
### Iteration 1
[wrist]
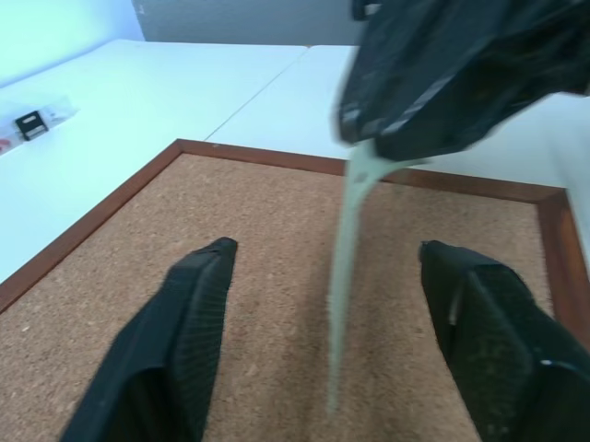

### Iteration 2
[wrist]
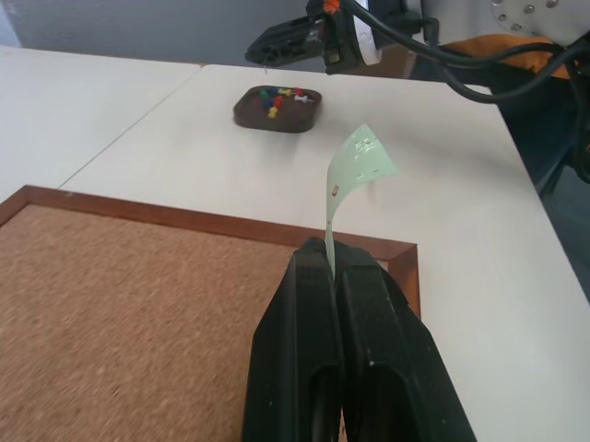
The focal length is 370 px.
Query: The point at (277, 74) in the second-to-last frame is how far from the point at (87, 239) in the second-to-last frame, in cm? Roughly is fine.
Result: 33cm
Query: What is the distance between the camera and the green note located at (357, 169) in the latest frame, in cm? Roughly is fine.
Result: 10cm
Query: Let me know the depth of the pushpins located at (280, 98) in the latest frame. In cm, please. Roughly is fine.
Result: 40cm
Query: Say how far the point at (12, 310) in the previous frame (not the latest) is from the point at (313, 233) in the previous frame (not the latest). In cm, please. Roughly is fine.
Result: 17cm
